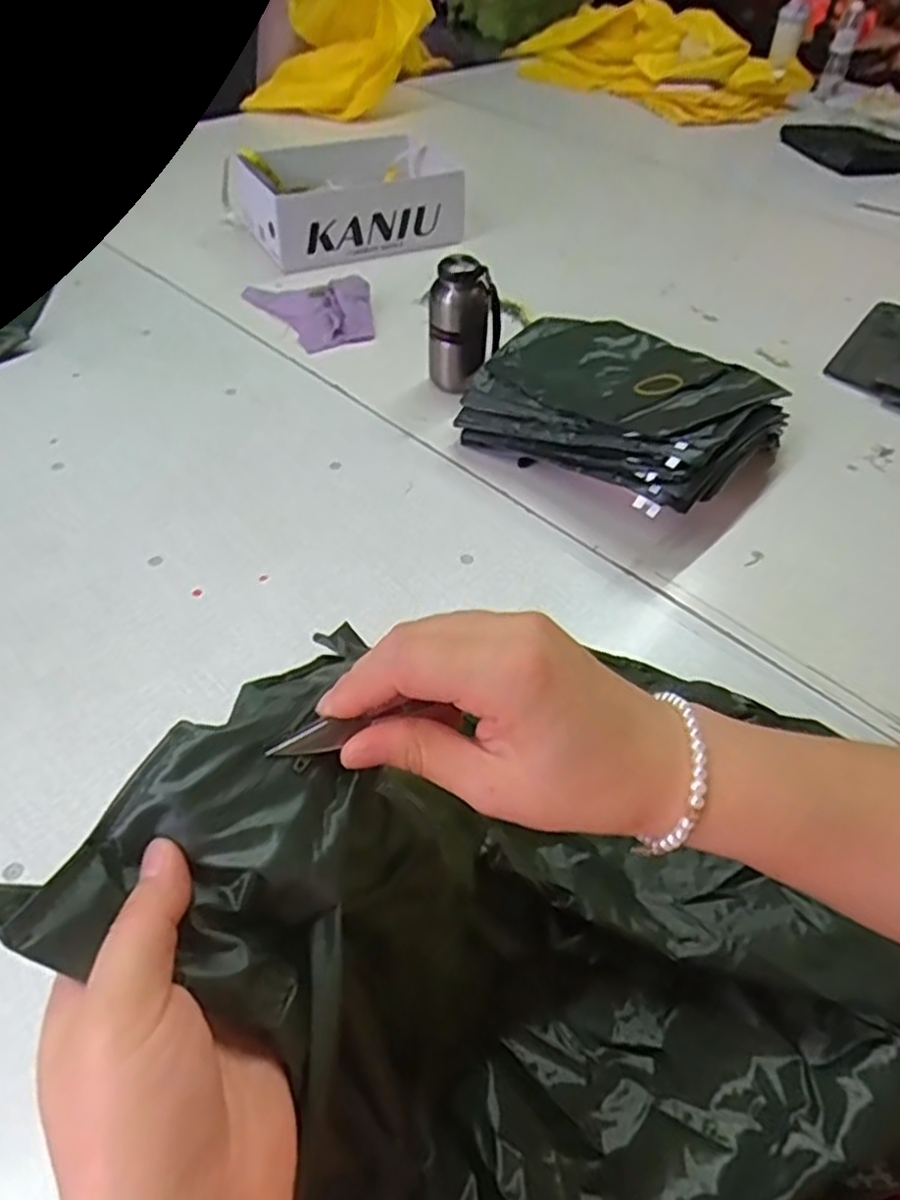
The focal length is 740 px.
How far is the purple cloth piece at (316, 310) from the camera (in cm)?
114.0
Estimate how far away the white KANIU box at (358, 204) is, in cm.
132.6
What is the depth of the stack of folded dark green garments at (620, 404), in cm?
91.6
